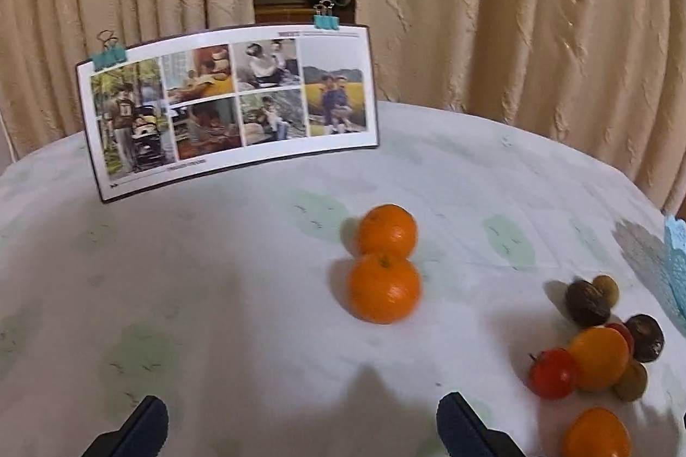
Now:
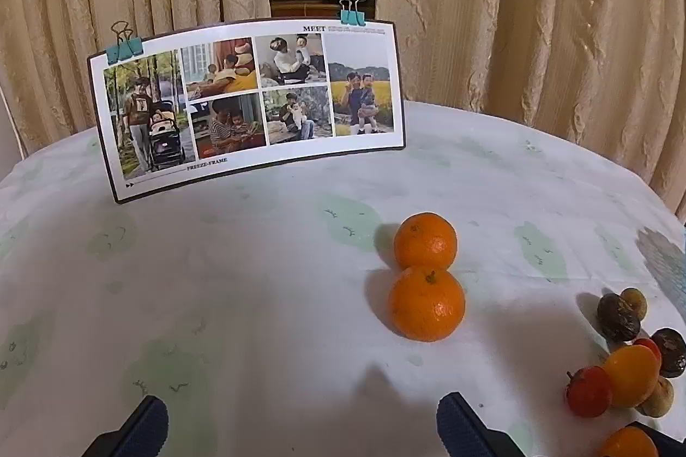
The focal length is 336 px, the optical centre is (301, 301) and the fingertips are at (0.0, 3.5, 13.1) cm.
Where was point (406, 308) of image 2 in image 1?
[363, 292]
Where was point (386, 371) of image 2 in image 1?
[344, 353]
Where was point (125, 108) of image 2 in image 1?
[110, 113]
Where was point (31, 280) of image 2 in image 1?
[22, 275]
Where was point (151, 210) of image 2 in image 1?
[134, 208]
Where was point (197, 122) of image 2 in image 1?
[177, 126]
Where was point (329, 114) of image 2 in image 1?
[303, 116]
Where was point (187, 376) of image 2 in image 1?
[161, 357]
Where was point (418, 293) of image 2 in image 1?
[373, 277]
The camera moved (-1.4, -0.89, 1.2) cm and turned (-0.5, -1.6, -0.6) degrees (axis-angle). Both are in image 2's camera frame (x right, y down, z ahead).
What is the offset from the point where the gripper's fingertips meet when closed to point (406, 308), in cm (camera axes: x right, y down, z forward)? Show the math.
In image 1: (363, 292)
Lens distortion: too large to triangulate
Depth ≈ 15.0 cm
Right of the camera ≈ 4.9 cm
Down from the camera ≈ 0.3 cm
From the fingertips = (right, down, depth) - fingertips = (4.9, 0.3, 15.0) - (0.0, 3.5, 13.1) = (4.9, -3.2, 1.9) cm
Is that point where the fingertips would close? no
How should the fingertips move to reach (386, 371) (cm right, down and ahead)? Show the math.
In image 1: (344, 353)
Lens distortion: small
With the camera's turn undone = (344, 353) rotated by (0.5, 1.6, 0.6) degrees = (353, 351)
Parallax in x = 353 - 386 = -33 px
Pixels from centre = 353 - 301 = 52 px
Depth = (focal length × move right - pixels from centre × move ahead) / parallax = (336 × (-1.4) - 52 × 1.2) / (-33) = (-470.4 - 62.4) / (-33) = -532.8 / (-33) = 16.1 cm
Right of the camera ≈ 4.2 cm
Down from the camera ≈ 3.5 cm
From the fingertips = (right, down, depth) - fingertips = (4.2, 3.5, 16.1) - (0.0, 3.5, 13.1) = (4.2, 0.0, 3.0) cm
Is that point where the fingertips would close? no
